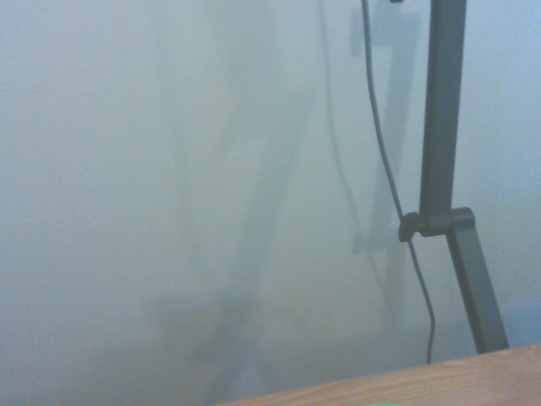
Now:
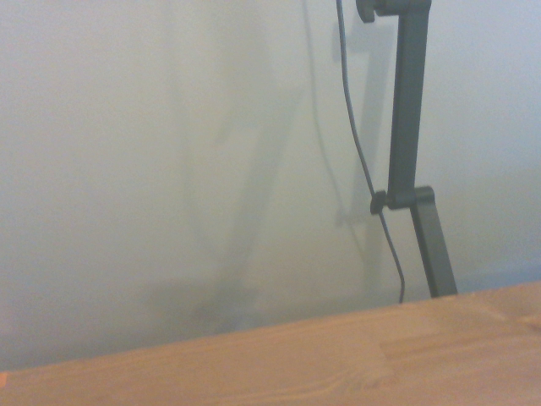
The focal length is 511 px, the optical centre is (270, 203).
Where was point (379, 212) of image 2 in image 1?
[408, 240]
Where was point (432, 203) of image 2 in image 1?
[472, 229]
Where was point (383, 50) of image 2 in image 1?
[411, 43]
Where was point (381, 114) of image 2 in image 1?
[408, 121]
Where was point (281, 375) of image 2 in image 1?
out of view
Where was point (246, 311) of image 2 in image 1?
[247, 351]
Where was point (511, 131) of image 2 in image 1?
out of view
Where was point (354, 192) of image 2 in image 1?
[374, 213]
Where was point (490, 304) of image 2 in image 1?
out of view
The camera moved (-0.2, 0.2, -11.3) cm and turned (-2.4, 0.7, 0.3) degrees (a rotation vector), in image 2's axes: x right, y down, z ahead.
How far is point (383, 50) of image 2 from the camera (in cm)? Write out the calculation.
In image 1: (411, 43)
Lens distortion: small
Corrected for the turn = (411, 43) rotated by (2.4, -0.7, -0.3) degrees = (405, 19)
Disparity in y = 19 - 50 = -31 px
Pixels from centre = 19 - 203 = -184 px
Depth = (focal length * move down - pixels from centre * move ahead) / disparity = (511 * 0.2 - (-184) * (-11.3)) / (-31) = (102.2 - 2079.2) / (-31) = -1977 / (-31) = 63.8 cm
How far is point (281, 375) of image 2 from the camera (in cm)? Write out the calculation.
In image 1: out of view, so can't triangulate
Depth: about 44.5 cm
